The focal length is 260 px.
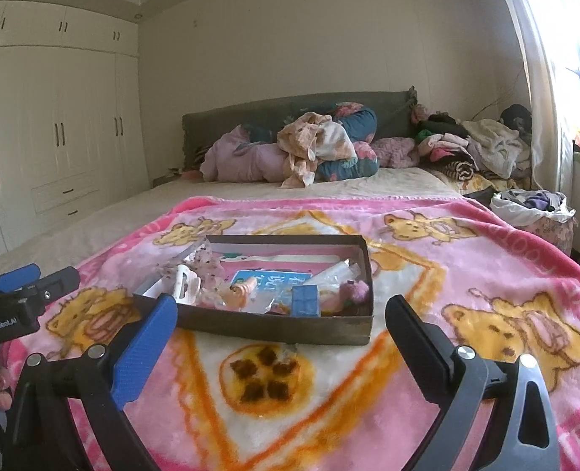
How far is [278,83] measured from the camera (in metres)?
2.118

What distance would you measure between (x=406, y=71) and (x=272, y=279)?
2.340 metres

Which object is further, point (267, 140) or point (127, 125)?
point (127, 125)

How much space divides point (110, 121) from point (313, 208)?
2670 millimetres

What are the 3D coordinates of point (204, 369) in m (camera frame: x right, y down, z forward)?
(-0.085, 0.137, 0.226)

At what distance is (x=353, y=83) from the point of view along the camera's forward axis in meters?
1.974

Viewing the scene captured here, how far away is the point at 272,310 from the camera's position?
303 millimetres

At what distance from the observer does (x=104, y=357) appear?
0.061 metres

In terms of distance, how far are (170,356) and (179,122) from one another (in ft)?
9.227

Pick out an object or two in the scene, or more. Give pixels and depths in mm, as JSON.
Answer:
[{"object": "blue card", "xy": [271, 279], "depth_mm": 389}]

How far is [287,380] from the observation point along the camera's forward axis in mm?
213

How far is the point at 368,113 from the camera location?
1358mm

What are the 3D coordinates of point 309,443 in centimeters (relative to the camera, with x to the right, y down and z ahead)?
(1.7, 16.2, 15.2)

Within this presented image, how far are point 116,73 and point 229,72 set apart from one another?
1.387 metres

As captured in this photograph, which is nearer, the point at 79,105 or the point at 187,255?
the point at 187,255

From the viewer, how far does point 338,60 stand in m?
1.920

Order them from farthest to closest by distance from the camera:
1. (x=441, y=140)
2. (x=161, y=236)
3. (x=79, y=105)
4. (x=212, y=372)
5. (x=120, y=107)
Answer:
(x=120, y=107), (x=79, y=105), (x=441, y=140), (x=161, y=236), (x=212, y=372)

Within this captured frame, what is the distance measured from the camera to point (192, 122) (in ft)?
7.369
